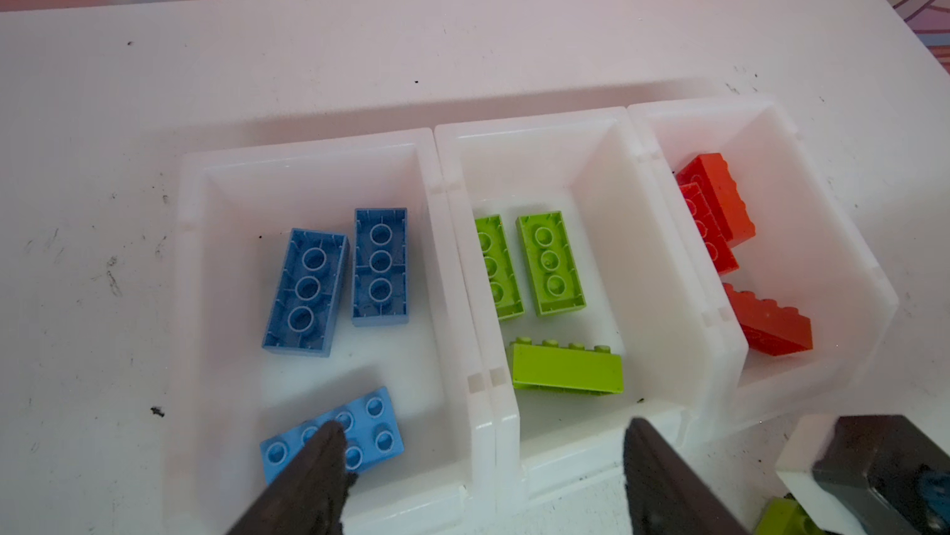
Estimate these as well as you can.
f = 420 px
In the camera image, is it false that the blue brick located at (378, 279) isn't on the green brick located at (542, 230)'s left? -> yes
Which way would a fan aimed from the green brick located at (542, 230) at the blue brick located at (378, 279) push the air, right or left as seen by the camera? -> left
Is the red lego located at (777, 329) less or more of a hazard to an arm working on the right side of the view than to one on the left? -> more
If someone wants the gripper to touch the red lego located at (777, 329), which way, right or left, should they move it in the camera's view? -> right
